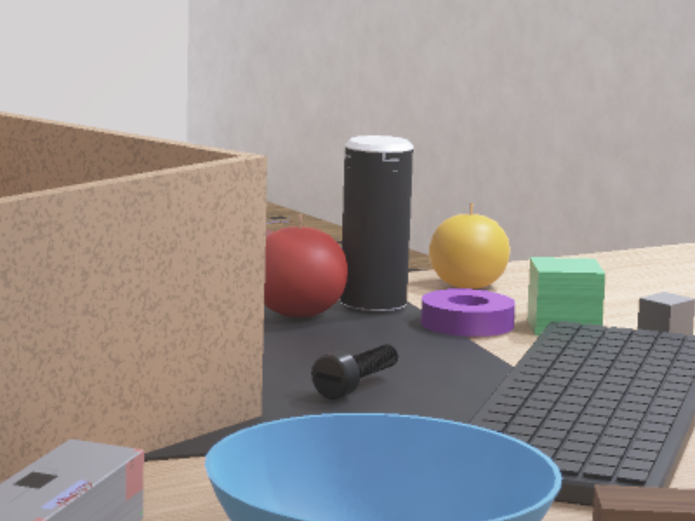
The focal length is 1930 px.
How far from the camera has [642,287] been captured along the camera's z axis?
164.5 centimetres

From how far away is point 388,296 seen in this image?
151.0 centimetres

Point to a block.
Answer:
[685, 518]

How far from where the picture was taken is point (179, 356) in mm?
1176

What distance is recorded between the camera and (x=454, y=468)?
1061 mm

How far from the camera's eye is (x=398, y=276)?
59.53 inches

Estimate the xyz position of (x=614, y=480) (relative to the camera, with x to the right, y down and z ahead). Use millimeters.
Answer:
(152, 125, 1116)

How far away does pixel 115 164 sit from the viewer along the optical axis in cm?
128.0

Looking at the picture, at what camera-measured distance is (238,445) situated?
103.2cm

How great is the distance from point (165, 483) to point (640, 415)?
0.310 metres

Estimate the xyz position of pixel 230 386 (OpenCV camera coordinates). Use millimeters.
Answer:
(-74, 80, 1218)

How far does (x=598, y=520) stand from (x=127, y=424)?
0.930ft

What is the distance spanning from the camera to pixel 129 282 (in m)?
1.130

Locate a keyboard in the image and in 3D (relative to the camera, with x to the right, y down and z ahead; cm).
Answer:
(605, 403), at (16.5, 9.2, 125.2)

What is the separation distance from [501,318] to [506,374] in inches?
4.28
